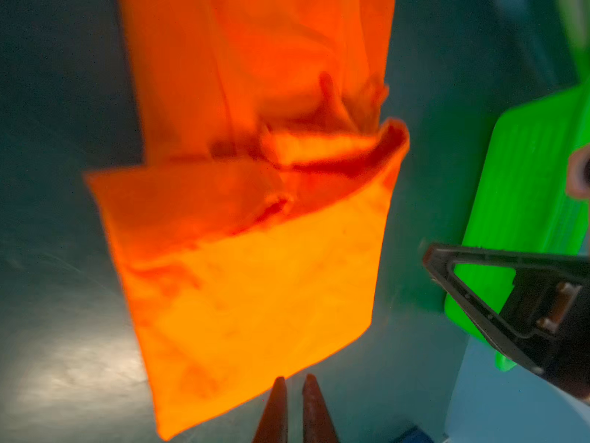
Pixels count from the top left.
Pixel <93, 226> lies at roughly 13.7 cm from the camera.
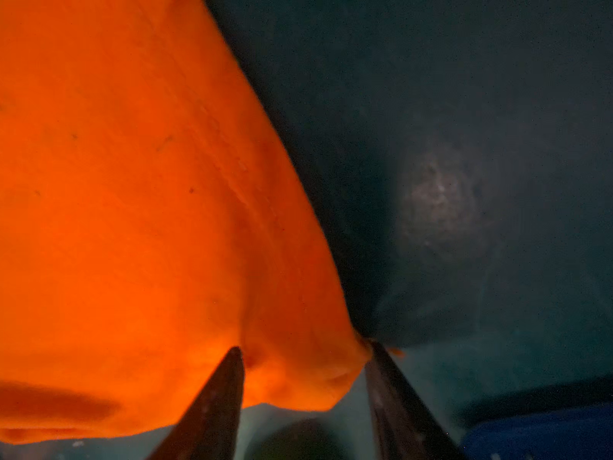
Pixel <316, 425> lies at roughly 12.7 cm from the camera.
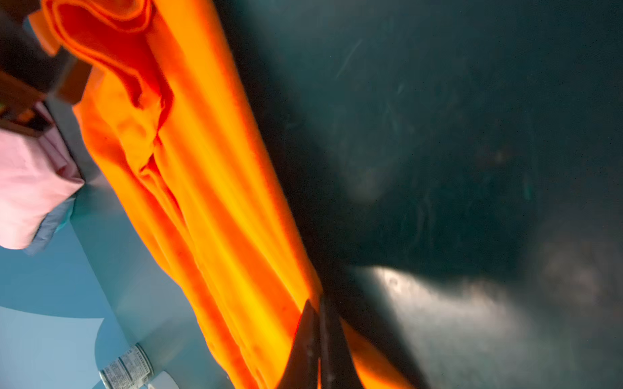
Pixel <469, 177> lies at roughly 6.9 cm from the camera.
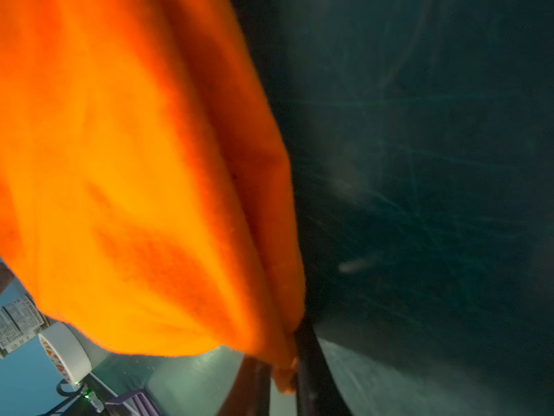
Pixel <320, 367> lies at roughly 6.8 cm from the camera.
